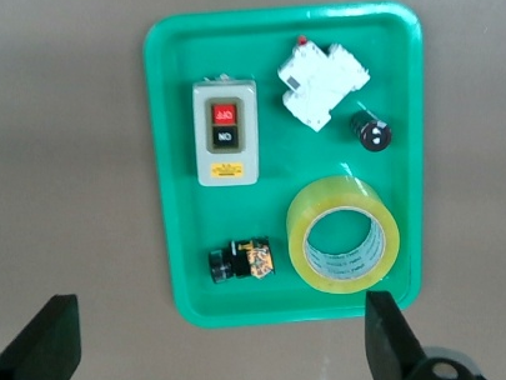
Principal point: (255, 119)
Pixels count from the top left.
**Compute the position of the tape relative to the camera in centimetres. Axis convention: x forward, y left, z up.**
[50.1, -10.2, -15.7]

